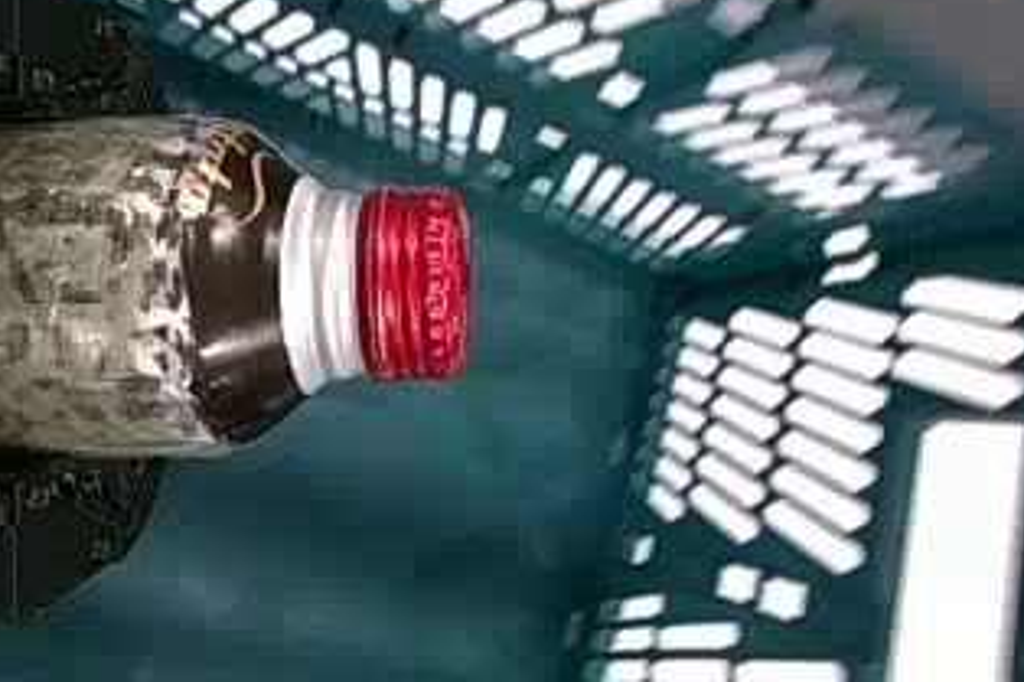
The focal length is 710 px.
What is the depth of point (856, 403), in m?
0.260
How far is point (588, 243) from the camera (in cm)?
37.2
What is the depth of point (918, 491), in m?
0.227
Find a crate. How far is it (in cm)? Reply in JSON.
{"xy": [722, 487], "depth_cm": 30.2}
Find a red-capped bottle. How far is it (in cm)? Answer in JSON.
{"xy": [112, 285], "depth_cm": 12.6}
